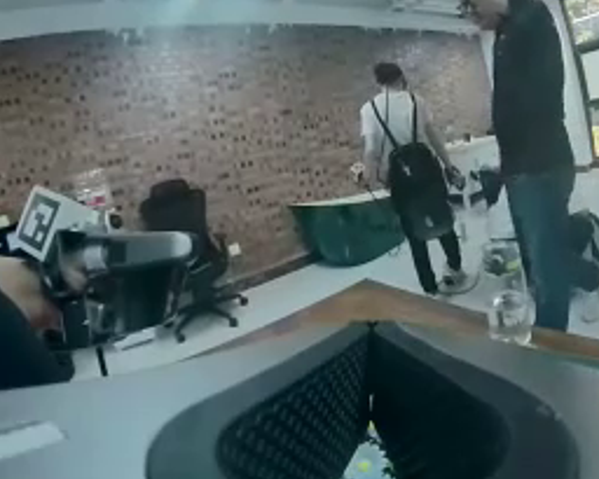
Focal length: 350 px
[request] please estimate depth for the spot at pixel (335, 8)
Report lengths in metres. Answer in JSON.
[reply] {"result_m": 3.461}
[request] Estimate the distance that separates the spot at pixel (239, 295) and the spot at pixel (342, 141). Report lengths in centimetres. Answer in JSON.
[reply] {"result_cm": 191.6}
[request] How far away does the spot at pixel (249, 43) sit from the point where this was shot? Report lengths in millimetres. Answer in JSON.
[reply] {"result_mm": 3121}
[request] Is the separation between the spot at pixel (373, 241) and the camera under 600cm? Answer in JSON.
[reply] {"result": true}
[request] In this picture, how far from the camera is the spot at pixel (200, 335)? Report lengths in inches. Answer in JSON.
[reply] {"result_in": 104.0}
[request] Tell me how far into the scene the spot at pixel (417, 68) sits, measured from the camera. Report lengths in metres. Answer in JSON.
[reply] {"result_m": 4.099}
